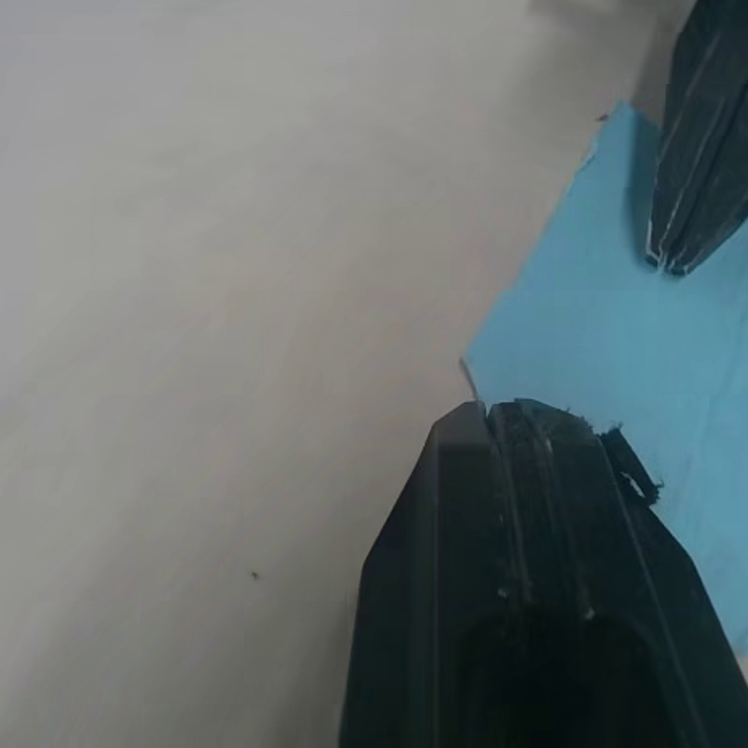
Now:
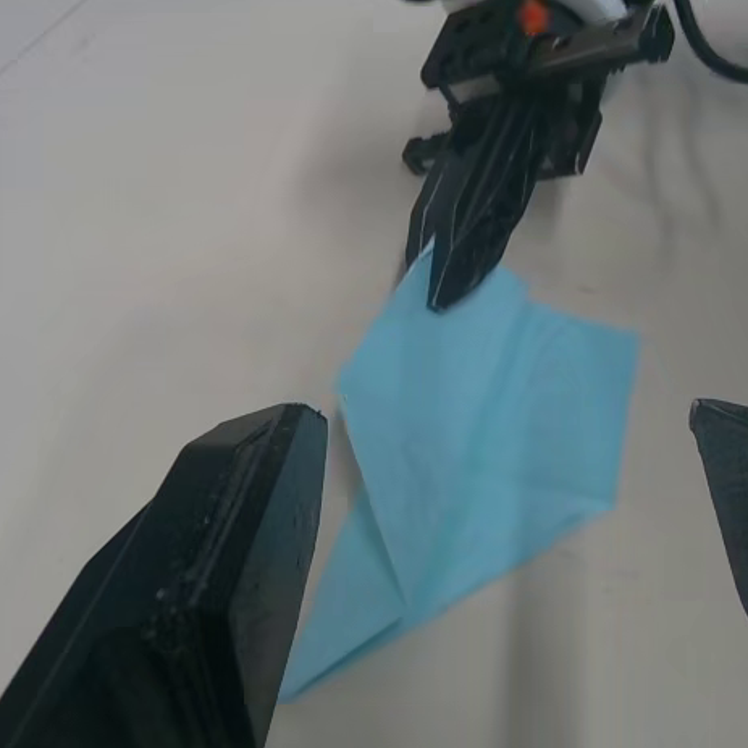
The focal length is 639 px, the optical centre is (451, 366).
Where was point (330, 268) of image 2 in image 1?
[465, 101]
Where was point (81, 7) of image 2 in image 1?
out of view
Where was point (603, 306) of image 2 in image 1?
out of view
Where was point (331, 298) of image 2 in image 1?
[464, 138]
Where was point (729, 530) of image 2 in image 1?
on the gripper
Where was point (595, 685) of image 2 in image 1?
out of view
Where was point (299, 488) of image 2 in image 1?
on the gripper
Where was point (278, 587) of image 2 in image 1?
on the gripper
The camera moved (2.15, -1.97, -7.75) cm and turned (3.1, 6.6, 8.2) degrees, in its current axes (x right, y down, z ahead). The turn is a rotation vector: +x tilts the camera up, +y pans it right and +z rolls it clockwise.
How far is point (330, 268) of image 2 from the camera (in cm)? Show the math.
Same point in image 1: (465, 101)
Lens distortion: small
Without the rotation = (465, 101) rotated by (-3.1, -6.6, -8.2) degrees = (357, 145)
Disparity in y = 145 - 268 = -123 px
Pixels from centre = 145 - 366 = -221 px
Depth = (focal length * move down - pixels from centre * move ahead) / disparity = (639 * (-1.97) - (-221) * (-7.75)) / (-123) = (-1258.83 - 1712.75) / (-123) = -2971.58 / (-123) = 24.2 cm
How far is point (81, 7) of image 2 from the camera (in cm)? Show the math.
Same point in image 1: out of view, so can't triangulate
Estimated depth ≈ 37.2 cm
